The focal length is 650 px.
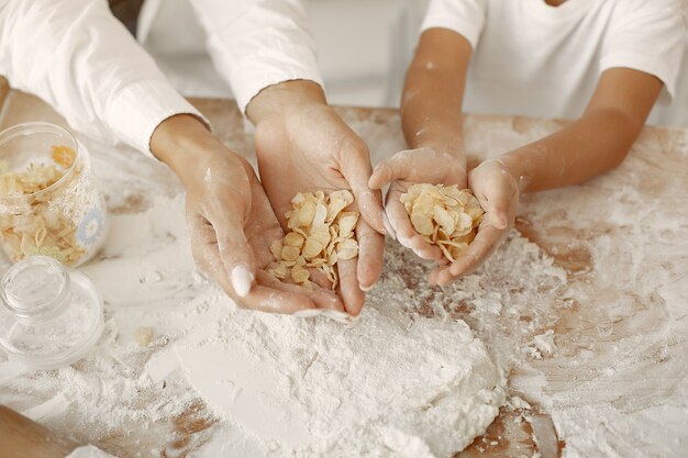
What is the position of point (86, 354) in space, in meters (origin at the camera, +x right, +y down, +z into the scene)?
(-0.34, 0.16, 0.86)

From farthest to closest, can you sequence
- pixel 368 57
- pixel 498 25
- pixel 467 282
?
pixel 368 57 > pixel 498 25 > pixel 467 282

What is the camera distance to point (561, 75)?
1326mm

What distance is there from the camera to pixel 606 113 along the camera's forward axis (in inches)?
42.5

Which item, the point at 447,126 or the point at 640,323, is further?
the point at 447,126

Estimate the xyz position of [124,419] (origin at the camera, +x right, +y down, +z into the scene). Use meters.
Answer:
(-0.27, 0.23, 0.80)

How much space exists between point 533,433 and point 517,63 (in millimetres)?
784

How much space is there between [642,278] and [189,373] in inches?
25.6

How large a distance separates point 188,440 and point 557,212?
645 millimetres

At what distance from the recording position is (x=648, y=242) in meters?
0.98

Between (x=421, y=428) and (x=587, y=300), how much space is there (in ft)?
1.06

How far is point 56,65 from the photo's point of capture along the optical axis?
1.00 m

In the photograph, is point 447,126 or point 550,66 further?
point 550,66

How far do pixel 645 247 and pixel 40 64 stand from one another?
97 centimetres

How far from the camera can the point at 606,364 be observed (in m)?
0.85

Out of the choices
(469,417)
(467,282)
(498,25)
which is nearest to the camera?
(469,417)

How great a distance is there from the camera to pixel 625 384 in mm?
833

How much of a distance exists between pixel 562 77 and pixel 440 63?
32 centimetres

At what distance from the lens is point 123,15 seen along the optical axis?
54.0 inches

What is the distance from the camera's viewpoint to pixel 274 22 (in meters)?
1.13

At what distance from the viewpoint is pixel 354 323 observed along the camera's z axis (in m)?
0.85

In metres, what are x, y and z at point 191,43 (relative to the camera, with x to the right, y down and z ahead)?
(-0.31, -0.38, 1.35)

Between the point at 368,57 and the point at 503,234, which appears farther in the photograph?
the point at 368,57
